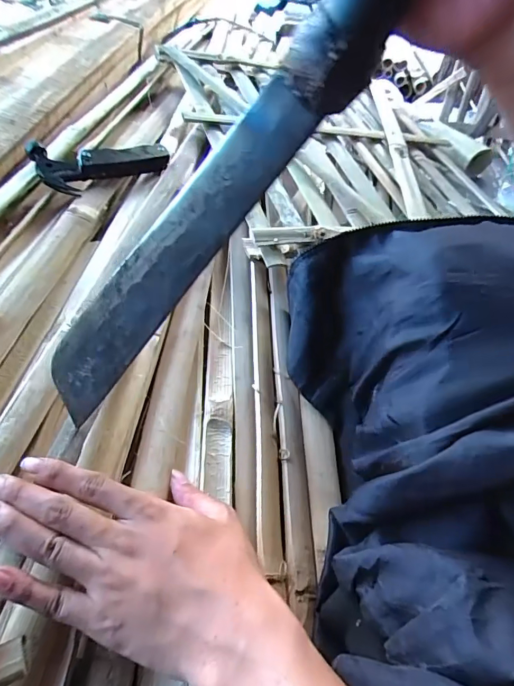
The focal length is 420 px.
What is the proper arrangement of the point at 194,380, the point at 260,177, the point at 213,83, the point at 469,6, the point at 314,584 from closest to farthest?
the point at 469,6, the point at 260,177, the point at 314,584, the point at 194,380, the point at 213,83

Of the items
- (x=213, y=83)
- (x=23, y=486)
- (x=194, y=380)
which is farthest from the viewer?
(x=213, y=83)

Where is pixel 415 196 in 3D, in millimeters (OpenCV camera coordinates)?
(247, -229, 656)

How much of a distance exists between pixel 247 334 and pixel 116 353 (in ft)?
0.619

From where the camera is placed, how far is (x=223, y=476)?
1.133 feet

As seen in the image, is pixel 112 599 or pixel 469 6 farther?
pixel 112 599

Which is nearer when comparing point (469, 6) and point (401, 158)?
point (469, 6)

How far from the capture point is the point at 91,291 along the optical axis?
1.267 ft

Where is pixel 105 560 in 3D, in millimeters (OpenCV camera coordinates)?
(-88, 126, 245)

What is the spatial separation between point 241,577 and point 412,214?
22.44 inches

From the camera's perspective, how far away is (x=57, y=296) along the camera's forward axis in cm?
39.7

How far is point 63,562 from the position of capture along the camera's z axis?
0.800 ft

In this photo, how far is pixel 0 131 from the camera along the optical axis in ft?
1.589

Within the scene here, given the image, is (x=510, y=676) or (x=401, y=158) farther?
(x=401, y=158)

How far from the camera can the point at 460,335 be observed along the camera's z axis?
1.101 ft

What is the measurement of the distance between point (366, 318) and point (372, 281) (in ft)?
0.122

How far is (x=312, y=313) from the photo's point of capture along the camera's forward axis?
1.399 feet

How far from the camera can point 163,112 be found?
624 millimetres

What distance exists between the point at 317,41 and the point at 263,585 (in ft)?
0.875

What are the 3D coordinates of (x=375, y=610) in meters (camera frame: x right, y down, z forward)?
(0.078, 0.176, 0.277)

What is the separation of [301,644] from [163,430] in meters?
0.183

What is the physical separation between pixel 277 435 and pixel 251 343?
101 mm

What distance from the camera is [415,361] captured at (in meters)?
0.350
